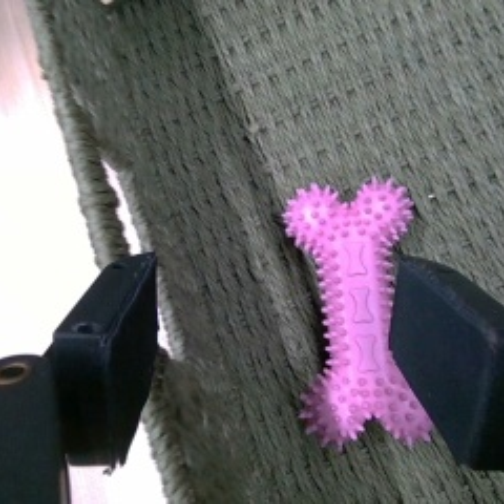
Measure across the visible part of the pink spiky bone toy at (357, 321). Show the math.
Actual size ≈ 9.5 cm
Edge pixels: (347, 201), (366, 421)
Size in the image = sqrt((366 - 347)^2 + (421 - 201)^2) = 221 px
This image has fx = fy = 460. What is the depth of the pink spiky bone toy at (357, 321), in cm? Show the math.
Depth = focal length * actual size / size in the image = 460 * 9.5 / 221 = 19.8 cm
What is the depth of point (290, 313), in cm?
23.0
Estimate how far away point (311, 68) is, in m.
0.257
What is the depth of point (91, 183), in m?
0.135
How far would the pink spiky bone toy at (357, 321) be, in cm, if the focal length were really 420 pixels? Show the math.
Depth = focal length * actual size / size in the image = 420 * 9.5 / 221 = 18.1 cm
